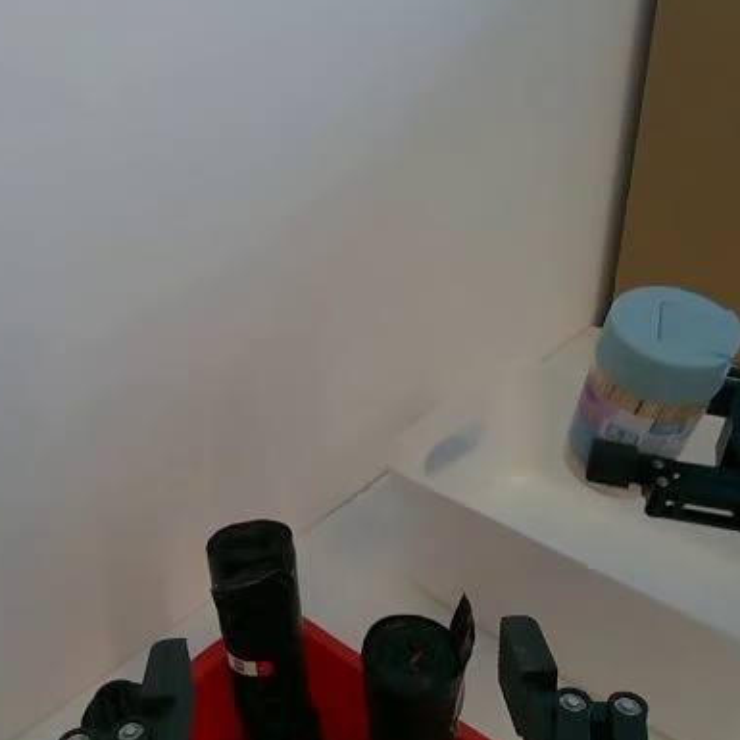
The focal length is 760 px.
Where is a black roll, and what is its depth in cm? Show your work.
Pixel: (416, 656)
Endpoints: (368, 702), (460, 702)
Span in pixels = 460 − 368 = 92 px
True span ≈ 4.0 cm
Distance from the camera = focal length × true span ÷ span in pixels = 760 × 4.0 ÷ 92 = 33.0 cm
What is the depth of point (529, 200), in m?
0.729
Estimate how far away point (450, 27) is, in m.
0.573
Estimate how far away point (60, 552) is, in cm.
47.9
